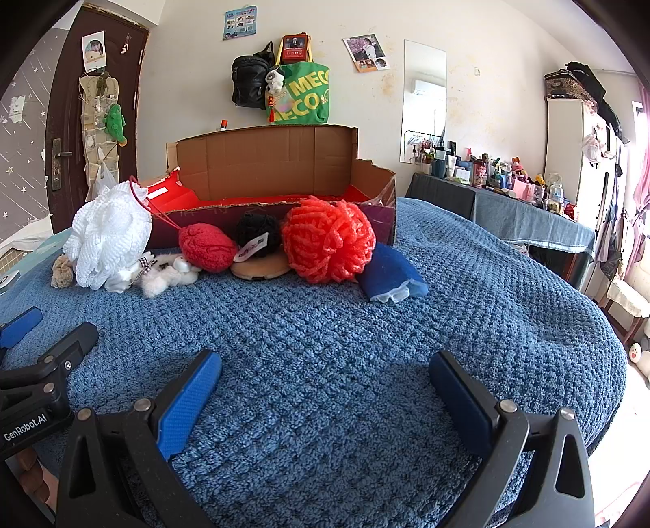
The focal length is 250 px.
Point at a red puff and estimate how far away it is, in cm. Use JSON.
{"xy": [327, 239], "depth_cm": 14.5}
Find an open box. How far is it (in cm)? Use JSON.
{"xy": [268, 162], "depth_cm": 41.8}
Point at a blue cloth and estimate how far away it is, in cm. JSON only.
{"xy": [390, 274], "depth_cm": 15.7}
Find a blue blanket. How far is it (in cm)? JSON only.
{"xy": [325, 333], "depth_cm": 12.5}
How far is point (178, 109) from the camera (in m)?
1.070
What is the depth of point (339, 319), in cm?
13.6
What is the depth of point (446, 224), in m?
0.332
